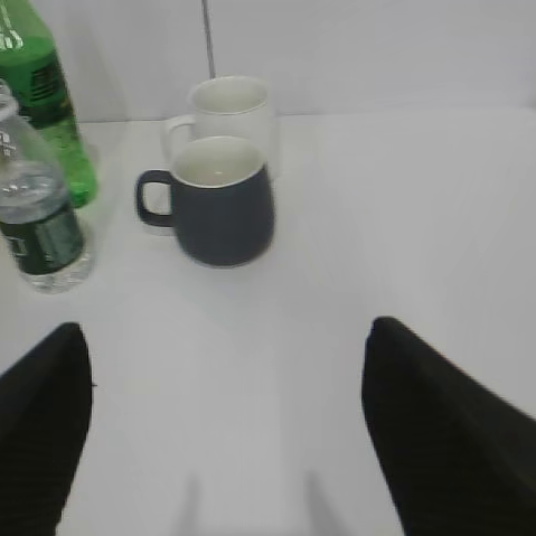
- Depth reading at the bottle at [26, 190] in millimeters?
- 391 mm.
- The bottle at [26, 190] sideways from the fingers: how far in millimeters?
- Left by 138 mm.
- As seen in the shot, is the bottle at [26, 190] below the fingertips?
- No.
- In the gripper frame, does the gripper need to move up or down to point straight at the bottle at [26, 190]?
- Down.
